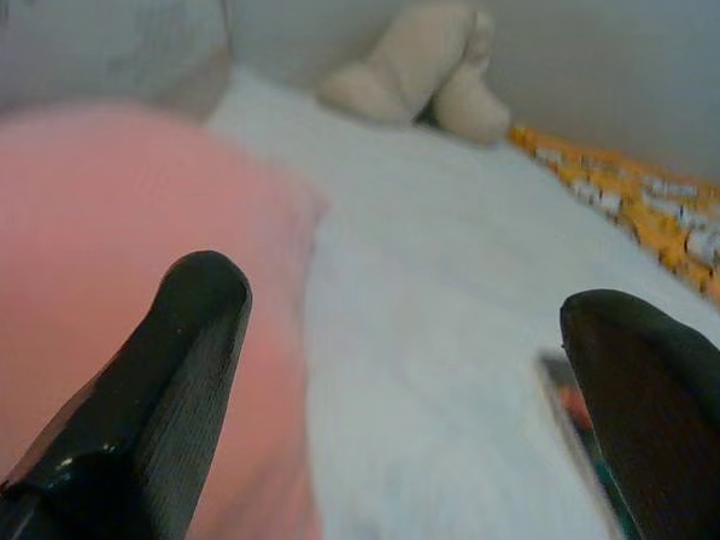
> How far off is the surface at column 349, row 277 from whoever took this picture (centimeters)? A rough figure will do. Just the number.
51
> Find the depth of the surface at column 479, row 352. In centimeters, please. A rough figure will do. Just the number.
46
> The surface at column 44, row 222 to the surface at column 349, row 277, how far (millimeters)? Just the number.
326
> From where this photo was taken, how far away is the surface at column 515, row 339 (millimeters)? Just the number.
500
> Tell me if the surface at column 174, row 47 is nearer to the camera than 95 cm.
Yes
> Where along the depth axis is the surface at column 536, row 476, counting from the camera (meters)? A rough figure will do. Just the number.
0.35
